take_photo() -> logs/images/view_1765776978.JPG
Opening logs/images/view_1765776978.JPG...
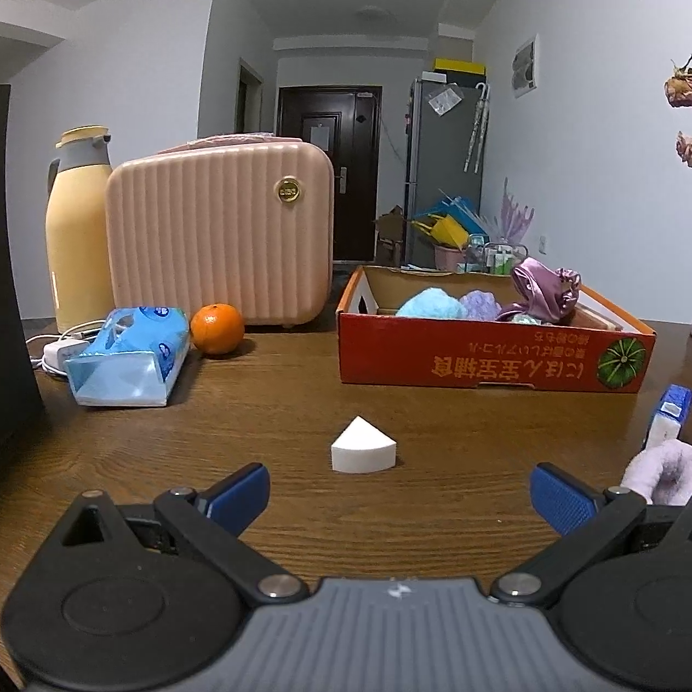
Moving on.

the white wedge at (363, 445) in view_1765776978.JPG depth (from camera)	27.2 centimetres.
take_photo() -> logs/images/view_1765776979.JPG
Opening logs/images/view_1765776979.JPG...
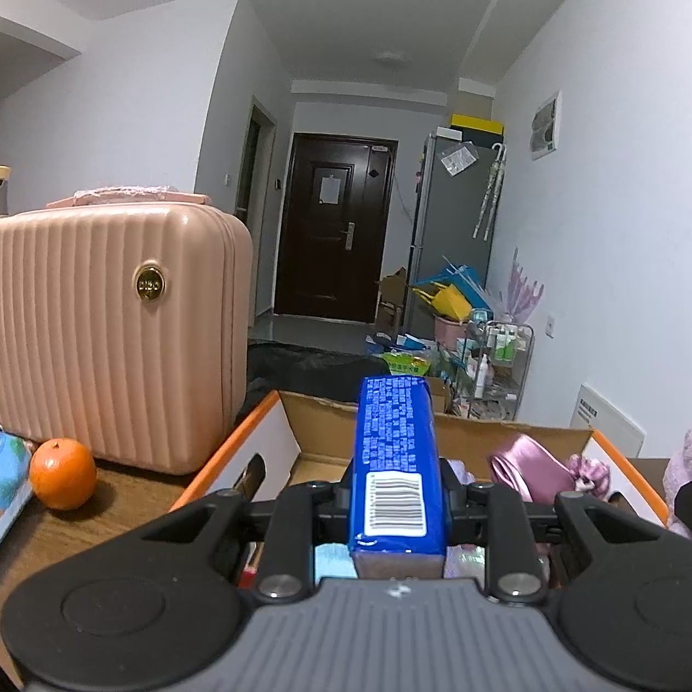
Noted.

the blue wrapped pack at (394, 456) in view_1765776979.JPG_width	2.5 centimetres.
